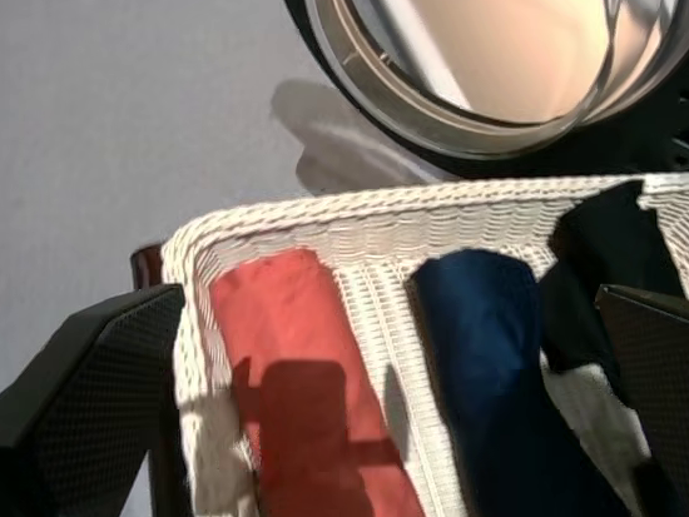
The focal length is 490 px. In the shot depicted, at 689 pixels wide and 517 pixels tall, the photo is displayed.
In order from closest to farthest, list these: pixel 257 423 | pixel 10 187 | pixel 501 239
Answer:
pixel 257 423
pixel 501 239
pixel 10 187

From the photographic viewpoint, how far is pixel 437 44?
1.200 feet

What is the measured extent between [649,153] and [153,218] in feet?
2.164

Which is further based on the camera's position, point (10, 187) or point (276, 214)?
point (10, 187)

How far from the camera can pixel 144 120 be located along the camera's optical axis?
2.722ft

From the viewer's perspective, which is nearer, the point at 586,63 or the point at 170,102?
the point at 586,63

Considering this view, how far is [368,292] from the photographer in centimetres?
37.1

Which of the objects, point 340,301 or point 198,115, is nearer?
point 340,301

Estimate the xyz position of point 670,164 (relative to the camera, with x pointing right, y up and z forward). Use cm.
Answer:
(26.9, 7.8, 40.4)

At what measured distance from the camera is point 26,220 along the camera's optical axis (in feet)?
2.471

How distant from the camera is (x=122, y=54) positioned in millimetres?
875

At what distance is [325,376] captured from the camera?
0.298 metres

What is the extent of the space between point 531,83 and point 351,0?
0.501ft

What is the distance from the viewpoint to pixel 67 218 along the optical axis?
0.758 meters

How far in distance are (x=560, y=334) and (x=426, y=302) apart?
0.118 metres

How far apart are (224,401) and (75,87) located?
0.784 meters

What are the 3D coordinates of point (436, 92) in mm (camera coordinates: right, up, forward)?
(73, 133, 390)

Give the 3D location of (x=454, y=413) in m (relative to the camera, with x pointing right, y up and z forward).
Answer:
(0.071, -0.101, 0.321)

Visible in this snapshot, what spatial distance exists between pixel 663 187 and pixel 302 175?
527 mm

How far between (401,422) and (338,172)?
539mm

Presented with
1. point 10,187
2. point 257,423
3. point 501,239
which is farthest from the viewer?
point 10,187

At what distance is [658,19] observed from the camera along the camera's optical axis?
0.309 metres

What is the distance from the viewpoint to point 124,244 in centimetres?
74.7
